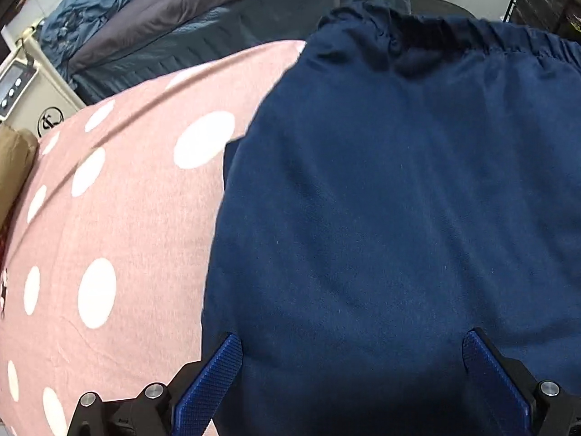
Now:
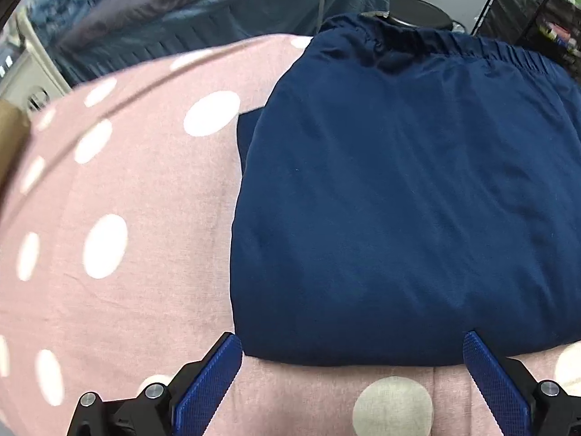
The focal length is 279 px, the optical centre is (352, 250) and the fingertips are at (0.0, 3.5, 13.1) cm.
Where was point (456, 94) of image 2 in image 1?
[504, 104]
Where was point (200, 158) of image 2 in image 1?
[188, 197]
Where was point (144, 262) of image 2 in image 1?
[132, 317]
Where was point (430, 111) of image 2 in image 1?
[468, 128]
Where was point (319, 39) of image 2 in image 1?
[315, 39]
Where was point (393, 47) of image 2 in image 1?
[413, 44]
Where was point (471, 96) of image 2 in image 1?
[523, 107]
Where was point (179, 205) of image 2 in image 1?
[166, 255]
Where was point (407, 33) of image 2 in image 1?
[432, 23]
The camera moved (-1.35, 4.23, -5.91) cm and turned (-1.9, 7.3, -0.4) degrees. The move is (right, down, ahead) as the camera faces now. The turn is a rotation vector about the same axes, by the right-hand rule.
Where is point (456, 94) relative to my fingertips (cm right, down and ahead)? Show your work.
In image 1: (504, 104)
Lens distortion: too large to triangulate
Depth ~ 21.2 cm
Right of the camera ~ 9.5 cm
Down from the camera ~ -14.3 cm
From the fingertips = (right, down, depth) - fingertips = (9.5, -14.3, 21.2) - (0.0, 3.5, 13.1) = (9.5, -17.8, 8.1) cm
Would the fingertips close on that exact spot? no
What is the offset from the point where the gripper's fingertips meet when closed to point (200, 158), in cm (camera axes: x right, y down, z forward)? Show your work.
In image 1: (188, 197)
Lens distortion: significant, but it mostly cancels in the depth
With the camera's turn undone = (188, 197) rotated by (1.9, -7.3, 0.4) degrees = (135, 181)
Parallax in x = 135 - 200 = -65 px
Pixels from centre = 135 - 352 = -217 px
Depth = (focal length * move right - pixels from centre * move ahead) / parallax = (279 * (-1.35) - (-217) * (-5.91)) / (-65) = (-376.65 - 1282.47) / (-65) = -1659.12 / (-65) = 25.5 cm
Right of the camera ~ -16.4 cm
Down from the camera ~ -9.9 cm
From the fingertips = (right, down, depth) - fingertips = (-16.4, -9.9, 25.5) - (0.0, 3.5, 13.1) = (-16.4, -13.4, 12.4) cm
Would the fingertips close on that exact spot? no
